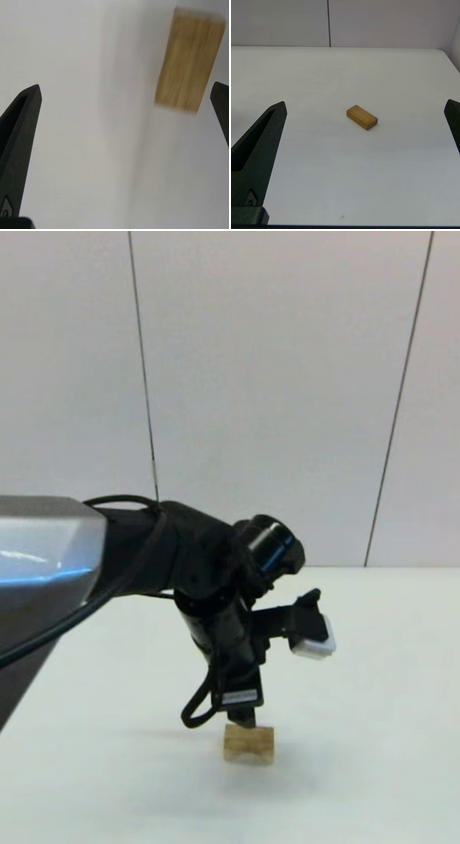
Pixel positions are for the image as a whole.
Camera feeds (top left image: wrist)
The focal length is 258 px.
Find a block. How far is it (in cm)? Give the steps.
Location: (190, 58)
Edge pixels: (165, 54), (213, 65)
Apparent span = √((213 − 165)² + (65 − 54)²) = 49 px
Physical span ≈ 2.8 cm
Distance from the camera = focal length × physical span / apparent span = 258 × 2.8 / 49 = 14.7 cm
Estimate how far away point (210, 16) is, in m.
0.165
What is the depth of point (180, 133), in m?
0.211
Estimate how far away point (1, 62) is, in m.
0.222
